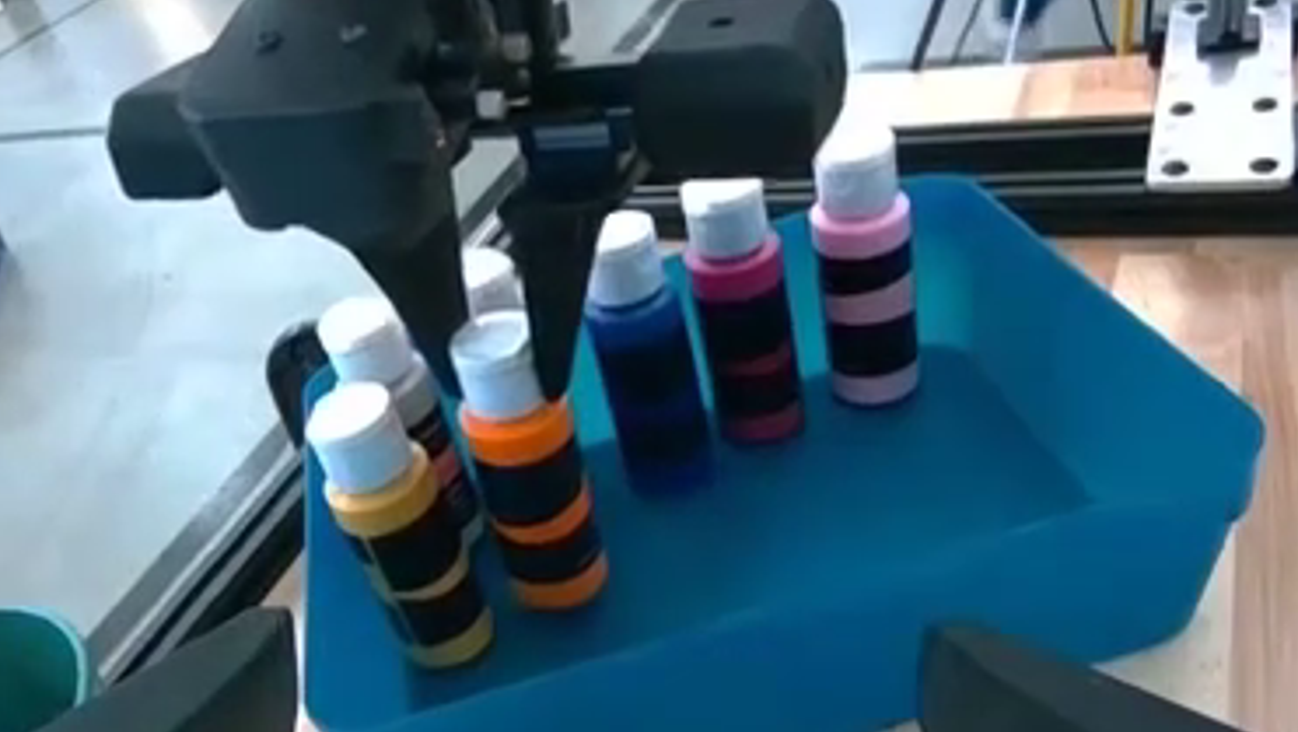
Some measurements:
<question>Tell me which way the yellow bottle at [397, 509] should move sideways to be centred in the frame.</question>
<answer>right</answer>
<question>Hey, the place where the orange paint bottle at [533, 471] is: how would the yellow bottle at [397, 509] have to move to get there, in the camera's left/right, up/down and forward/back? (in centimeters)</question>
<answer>right by 4.1 centimeters, up by 1.1 centimeters, forward by 0.4 centimeters</answer>
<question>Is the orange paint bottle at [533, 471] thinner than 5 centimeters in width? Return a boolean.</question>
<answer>true</answer>
